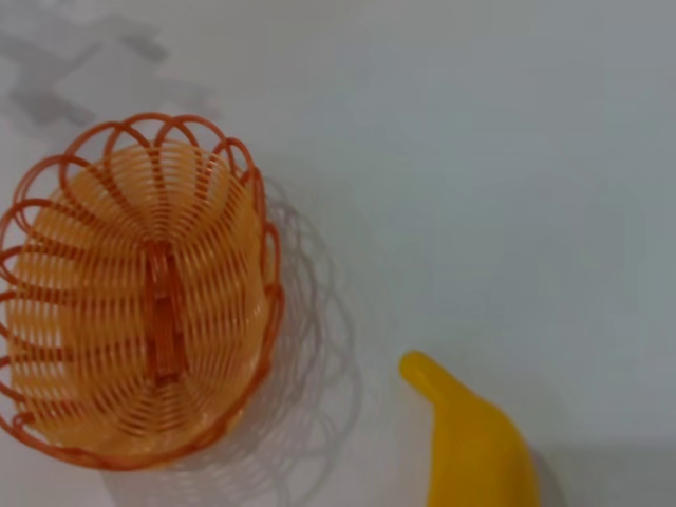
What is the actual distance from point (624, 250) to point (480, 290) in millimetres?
66

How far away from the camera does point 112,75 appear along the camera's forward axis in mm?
431

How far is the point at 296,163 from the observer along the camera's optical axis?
35.4 centimetres

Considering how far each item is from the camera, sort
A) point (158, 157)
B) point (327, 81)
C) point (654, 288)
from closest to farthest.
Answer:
1. point (654, 288)
2. point (158, 157)
3. point (327, 81)

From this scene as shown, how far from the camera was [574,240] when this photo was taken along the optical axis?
29.3 centimetres

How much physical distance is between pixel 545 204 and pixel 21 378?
0.793ft

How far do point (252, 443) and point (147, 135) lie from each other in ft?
0.699

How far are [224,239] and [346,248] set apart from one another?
0.194 ft

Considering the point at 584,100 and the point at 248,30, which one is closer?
the point at 584,100

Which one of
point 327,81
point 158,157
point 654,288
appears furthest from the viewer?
point 327,81

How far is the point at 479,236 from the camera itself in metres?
0.303

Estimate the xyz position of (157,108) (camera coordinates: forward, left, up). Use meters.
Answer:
(0.403, 0.117, 0.092)

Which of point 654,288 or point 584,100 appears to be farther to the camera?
point 584,100

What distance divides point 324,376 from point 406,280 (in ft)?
0.193

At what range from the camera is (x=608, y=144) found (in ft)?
1.067

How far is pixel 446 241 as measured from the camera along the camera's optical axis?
305 mm

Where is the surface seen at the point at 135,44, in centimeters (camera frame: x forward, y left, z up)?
(44.8, 14.5, 14.6)

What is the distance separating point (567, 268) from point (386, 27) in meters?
0.214

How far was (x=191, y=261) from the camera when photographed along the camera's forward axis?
0.309 meters

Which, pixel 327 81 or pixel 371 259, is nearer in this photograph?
pixel 371 259

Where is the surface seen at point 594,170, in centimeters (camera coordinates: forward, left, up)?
(31.6, -12.2, 4.1)

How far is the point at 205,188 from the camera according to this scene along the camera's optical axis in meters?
0.322

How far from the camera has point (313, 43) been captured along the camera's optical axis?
41.7 centimetres
